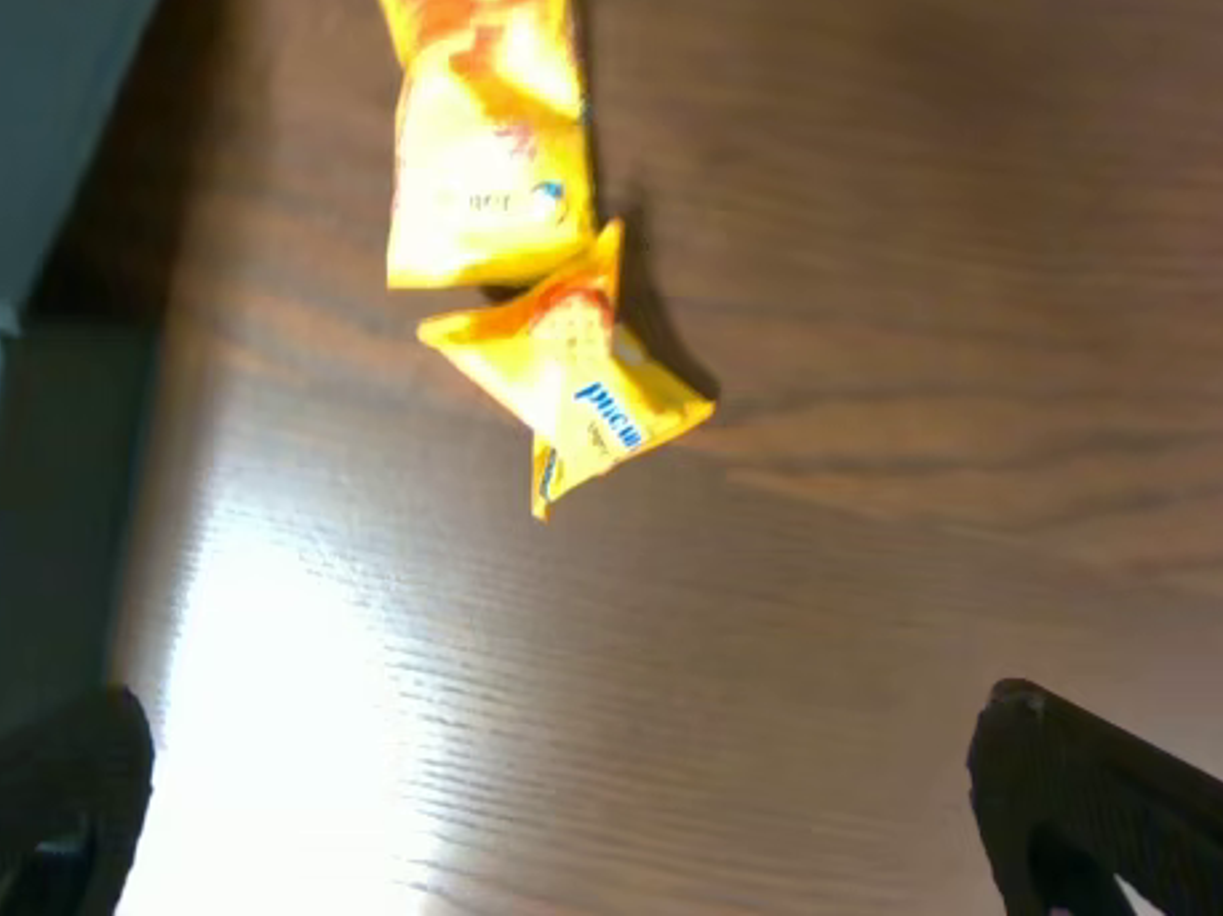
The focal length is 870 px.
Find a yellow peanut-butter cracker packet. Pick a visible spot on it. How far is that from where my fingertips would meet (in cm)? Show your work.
Where the fingertips would meet: at (545, 750), depth ≈ 9.5 cm
Yellow peanut-butter cracker packet: at (546, 353), depth ≈ 23.8 cm
Forward = object depth - fingertip depth = 23.8 - 9.5 = 14.3 cm
Right of the fingertips ≈ 0.0 cm
Down from the fingertips ≈ -5.6 cm
Straight-line distance = √(forward² + right² + down²) = √(14.3² + 0.0² + (-5.6)²) = 15.4 cm
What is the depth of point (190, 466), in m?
0.281
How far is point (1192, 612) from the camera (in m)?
0.293
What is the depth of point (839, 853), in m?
0.304
